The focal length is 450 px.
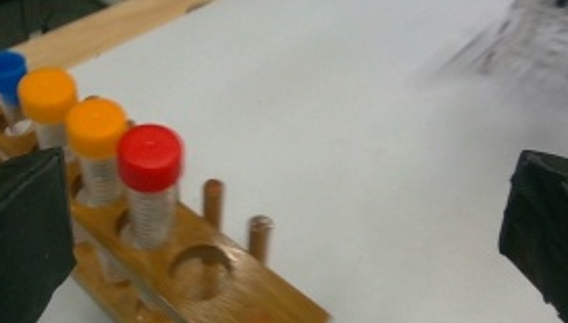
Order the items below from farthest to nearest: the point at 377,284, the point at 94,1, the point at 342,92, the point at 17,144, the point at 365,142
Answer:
the point at 94,1
the point at 342,92
the point at 365,142
the point at 377,284
the point at 17,144

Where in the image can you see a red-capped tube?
(150, 157)

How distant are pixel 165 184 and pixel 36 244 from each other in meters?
0.069

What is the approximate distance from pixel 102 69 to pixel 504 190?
1.065ft

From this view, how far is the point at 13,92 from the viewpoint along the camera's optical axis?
18.0cm

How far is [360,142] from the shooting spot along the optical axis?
344mm

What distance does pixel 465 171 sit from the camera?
33.3 centimetres

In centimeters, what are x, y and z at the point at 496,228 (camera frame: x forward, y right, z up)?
(30.1, 13.4, -4.2)

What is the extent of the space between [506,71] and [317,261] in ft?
0.863

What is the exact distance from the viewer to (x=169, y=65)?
0.386 meters

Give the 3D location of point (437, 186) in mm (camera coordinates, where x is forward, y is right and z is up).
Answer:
(320, 104, -17)

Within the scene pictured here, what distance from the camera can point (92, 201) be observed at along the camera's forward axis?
6.89 inches

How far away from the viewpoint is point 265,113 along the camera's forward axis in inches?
13.98

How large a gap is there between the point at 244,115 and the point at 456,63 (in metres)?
0.213

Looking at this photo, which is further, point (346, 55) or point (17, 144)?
point (346, 55)

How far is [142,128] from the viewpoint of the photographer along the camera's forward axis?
0.142m

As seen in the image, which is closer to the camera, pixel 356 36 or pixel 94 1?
pixel 356 36

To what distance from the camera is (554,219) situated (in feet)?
0.259
